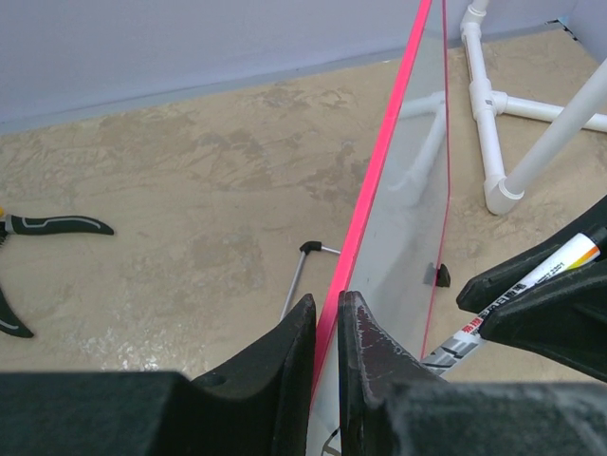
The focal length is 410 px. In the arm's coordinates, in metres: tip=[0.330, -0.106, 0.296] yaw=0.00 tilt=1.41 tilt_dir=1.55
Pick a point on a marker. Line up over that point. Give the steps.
Marker: at (579, 251)
Going straight down, the gripper lands at: (302, 416)
Error right in the image ≈ 0.093 m
Error up in the image ≈ 0.018 m
Image right, in the arm's axes = (cos(yaw), sin(yaw)) = (cos(0.00), sin(0.00)) = (1.000, 0.000)
Image up, in the arm's axes = (-sin(yaw), cos(yaw)) = (0.000, 1.000)
Move = error right · image right + error up · image up = 0.093 · (1.000, 0.000) + 0.018 · (0.000, 1.000) = (0.093, 0.018) m
New position = tip + move = (0.330, -0.106) + (0.093, 0.018) = (0.423, -0.088) m
Length of the move = √(0.093² + 0.018²) = 0.095 m
Already lined up (within 0.02 m)? 0.095 ≥ 0.02, so no
